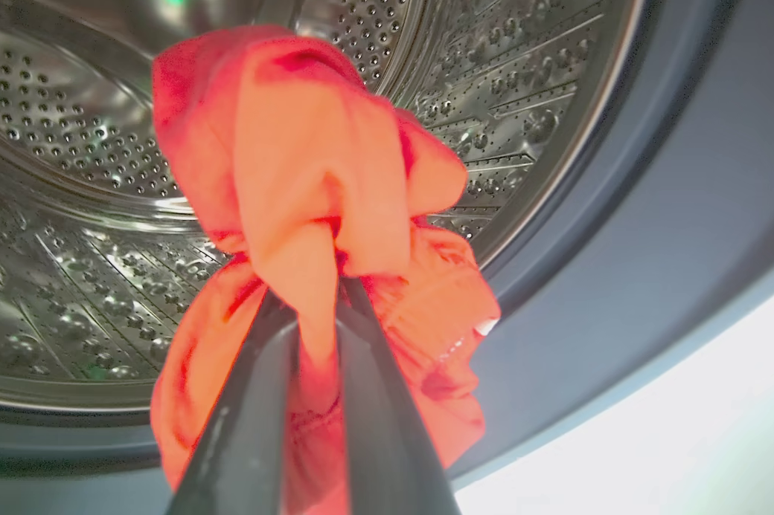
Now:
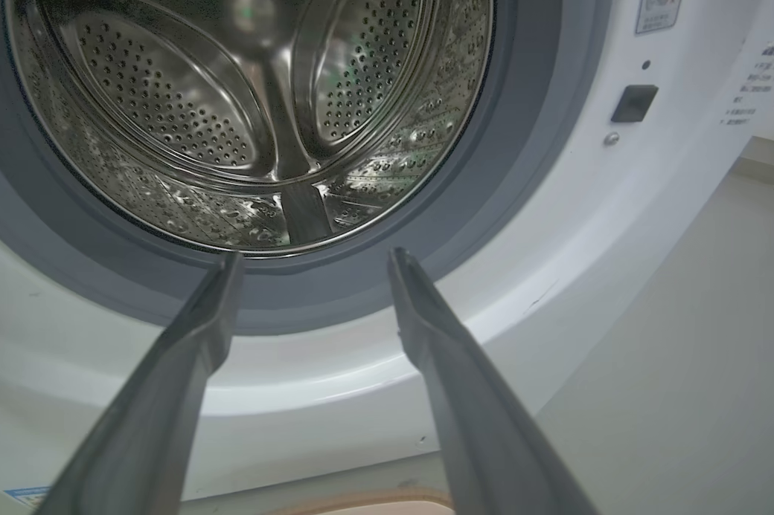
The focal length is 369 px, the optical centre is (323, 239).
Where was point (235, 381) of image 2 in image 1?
out of view
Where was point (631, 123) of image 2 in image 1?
out of view
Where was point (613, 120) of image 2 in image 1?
out of view
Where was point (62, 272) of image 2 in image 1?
out of view
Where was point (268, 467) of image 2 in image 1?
out of view
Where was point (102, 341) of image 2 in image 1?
out of view
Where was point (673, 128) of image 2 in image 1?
out of view
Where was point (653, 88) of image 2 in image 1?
out of view
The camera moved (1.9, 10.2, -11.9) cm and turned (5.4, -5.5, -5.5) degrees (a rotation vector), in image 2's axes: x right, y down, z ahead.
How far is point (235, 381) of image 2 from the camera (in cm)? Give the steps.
In image 1: out of view, so can't triangulate
Depth by eye: about 32.0 cm
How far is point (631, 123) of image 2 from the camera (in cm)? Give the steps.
In image 1: out of view, so can't triangulate
Depth by eye: about 22.3 cm
